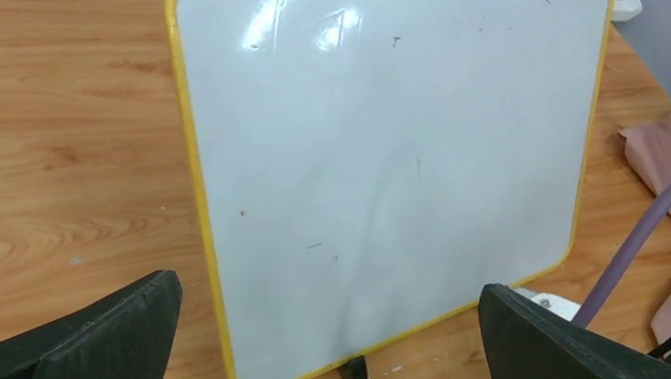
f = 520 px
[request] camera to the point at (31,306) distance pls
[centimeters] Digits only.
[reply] 37.6
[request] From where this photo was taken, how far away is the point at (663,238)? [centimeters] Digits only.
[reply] 60.4
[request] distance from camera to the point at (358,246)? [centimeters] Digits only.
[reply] 35.9
